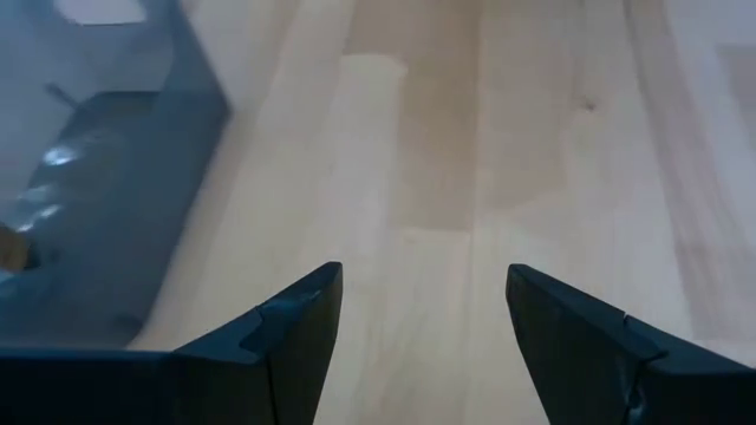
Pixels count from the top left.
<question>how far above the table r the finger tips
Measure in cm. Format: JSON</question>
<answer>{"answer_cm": 7.9}</answer>
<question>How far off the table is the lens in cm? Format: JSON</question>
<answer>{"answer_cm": 18.5}</answer>
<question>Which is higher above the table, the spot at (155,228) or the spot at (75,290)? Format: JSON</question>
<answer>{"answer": "spot at (75,290)"}</answer>
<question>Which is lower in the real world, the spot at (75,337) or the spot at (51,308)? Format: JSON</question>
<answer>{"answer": "spot at (75,337)"}</answer>
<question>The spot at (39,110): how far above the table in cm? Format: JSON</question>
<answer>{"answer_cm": 1.9}</answer>
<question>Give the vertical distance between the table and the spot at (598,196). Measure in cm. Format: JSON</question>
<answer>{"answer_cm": 0.0}</answer>
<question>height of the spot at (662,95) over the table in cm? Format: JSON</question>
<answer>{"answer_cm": 0.0}</answer>
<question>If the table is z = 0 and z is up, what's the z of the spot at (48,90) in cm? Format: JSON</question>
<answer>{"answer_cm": 2.2}</answer>
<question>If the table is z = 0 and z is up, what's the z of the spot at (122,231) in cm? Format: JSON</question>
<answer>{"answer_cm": 4.4}</answer>
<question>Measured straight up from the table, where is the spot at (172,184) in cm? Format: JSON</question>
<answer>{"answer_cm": 2.5}</answer>
